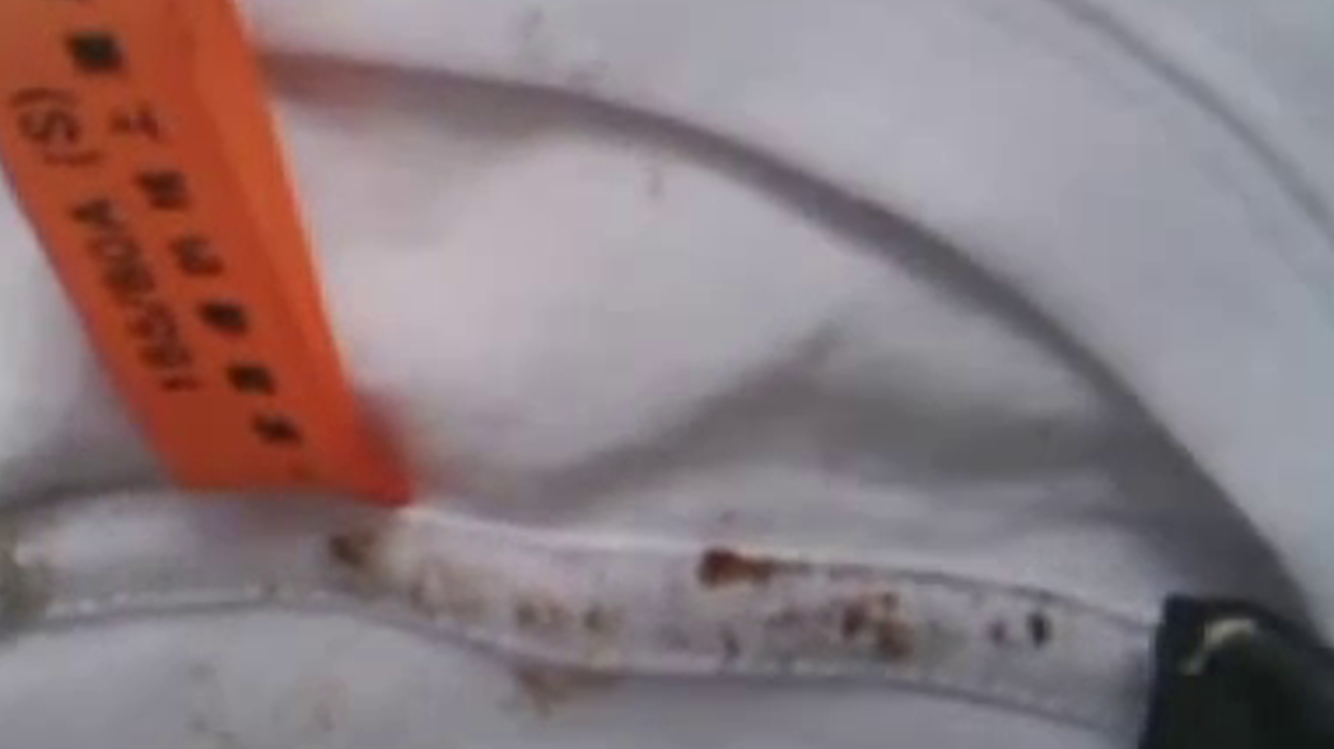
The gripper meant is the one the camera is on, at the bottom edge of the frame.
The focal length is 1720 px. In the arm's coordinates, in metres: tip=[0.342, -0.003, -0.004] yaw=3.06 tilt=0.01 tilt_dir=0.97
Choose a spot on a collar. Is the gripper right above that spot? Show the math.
Collar: pixel (568, 589)
Going straight down, the gripper lands at: (482, 638)
Gap right in the image ~ 0.007 m
Gap up in the image ~ 0.005 m
Image right, in the arm's axes = (cos(yaw), sin(yaw)) = (cos(3.06), sin(3.06)) = (-0.997, 0.082)
Image up, in the arm's axes = (-sin(yaw), cos(yaw)) = (-0.082, -0.997)
Move = gap right * image right + gap up * image up = 0.007 * (-0.997, 0.082) + 0.005 * (-0.082, -0.997) = (-0.007, -0.004) m
Goal = tip + move = (0.342, -0.003) + (-0.007, -0.004) = (0.335, -0.007) m
Distance to move = sqrt((-0.007)**2 + (-0.004)**2) = 0.008 m
Lined up (within 0.02 m)? 0.008 < 0.02, so yes
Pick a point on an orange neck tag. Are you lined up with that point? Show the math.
Orange neck tag: pixel (148, 166)
Going straight down, the gripper lands at: (482, 638)
Gap right in the image ~ -0.020 m
Gap up in the image ~ 0.040 m
Image right, in the arm's axes = (cos(yaw), sin(yaw)) = (cos(3.06), sin(3.06)) = (-0.997, 0.082)
Image up, in the arm's axes = (-sin(yaw), cos(yaw)) = (-0.082, -0.997)
Move = gap right * image right + gap up * image up = -0.020 * (-0.997, 0.082) + 0.040 * (-0.082, -0.997) = (0.017, -0.042) m
Goal = tip + move = (0.342, -0.003) + (0.017, -0.042) = (0.359, -0.045) m
Distance to move = sqrt(0.017**2 + (-0.042)**2) = 0.045 m
Lined up (within 0.02 m)? 0.045 >= 0.02, so no
